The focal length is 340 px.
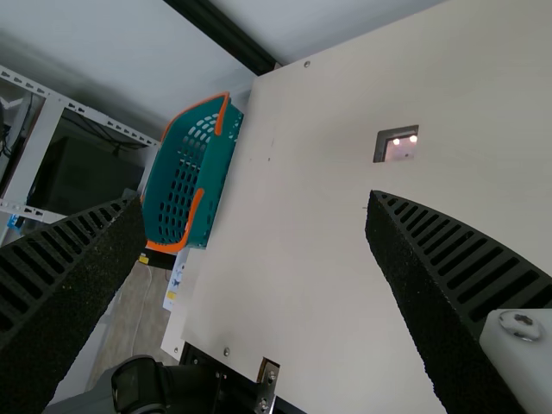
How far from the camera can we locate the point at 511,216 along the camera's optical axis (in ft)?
1.144

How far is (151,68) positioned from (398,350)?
98.6 centimetres

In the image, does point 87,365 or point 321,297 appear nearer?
point 321,297

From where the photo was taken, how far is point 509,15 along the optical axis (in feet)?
1.368

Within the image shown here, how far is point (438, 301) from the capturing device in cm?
7.4

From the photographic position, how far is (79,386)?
246.0 centimetres

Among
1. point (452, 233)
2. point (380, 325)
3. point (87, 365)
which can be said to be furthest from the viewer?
point (87, 365)

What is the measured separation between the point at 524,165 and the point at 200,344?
0.581m

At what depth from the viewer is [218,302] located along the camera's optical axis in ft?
2.104

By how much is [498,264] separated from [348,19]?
0.680m

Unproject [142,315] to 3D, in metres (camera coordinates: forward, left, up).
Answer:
(2.311, 0.919, -0.745)

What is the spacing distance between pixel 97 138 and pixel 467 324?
1.579 m

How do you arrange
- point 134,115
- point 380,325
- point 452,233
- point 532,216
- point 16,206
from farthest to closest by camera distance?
point 134,115, point 16,206, point 380,325, point 532,216, point 452,233

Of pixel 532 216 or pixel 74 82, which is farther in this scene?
pixel 74 82

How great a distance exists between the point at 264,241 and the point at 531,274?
0.541m

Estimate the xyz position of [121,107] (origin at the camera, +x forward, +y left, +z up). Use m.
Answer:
(1.331, 0.615, 0.393)

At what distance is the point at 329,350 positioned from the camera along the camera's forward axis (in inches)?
17.60

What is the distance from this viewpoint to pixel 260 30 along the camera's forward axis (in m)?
0.720

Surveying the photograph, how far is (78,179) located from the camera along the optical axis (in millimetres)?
1180

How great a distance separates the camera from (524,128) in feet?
1.198

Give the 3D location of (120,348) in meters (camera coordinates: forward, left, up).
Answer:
(2.411, 1.123, -1.015)

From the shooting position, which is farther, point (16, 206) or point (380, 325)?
point (16, 206)

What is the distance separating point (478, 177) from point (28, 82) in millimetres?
1234
